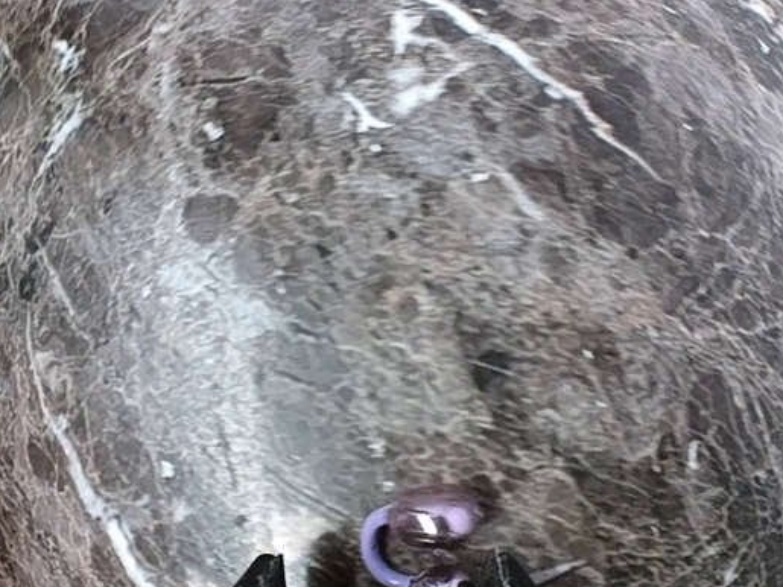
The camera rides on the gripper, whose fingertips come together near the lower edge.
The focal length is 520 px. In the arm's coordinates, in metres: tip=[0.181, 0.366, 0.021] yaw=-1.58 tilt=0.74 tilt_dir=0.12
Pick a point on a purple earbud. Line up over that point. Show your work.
Purple earbud: at (434, 517)
Where the gripper would land: (389, 568)
Offset right in the image ≈ 0.011 m
Offset up in the image ≈ 0.012 m
Image right, in the arm's axes = (cos(yaw), sin(yaw)) = (cos(-1.58), sin(-1.58)) = (-0.009, -1.000)
Image up, in the arm's axes = (-sin(yaw), cos(yaw)) = (1.000, -0.009)
Move = offset right × image right + offset up × image up = 0.011 × (-0.009, -1.000) + 0.012 × (1.000, -0.009) = (0.012, -0.011) m
Goal = tip + move = (0.181, 0.366) + (0.012, -0.011) = (0.193, 0.355) m
Distance to move = √(0.012² + (-0.011)²) = 0.016 m
Lined up already (within 0.02 m)? 0.016 < 0.02, so yes
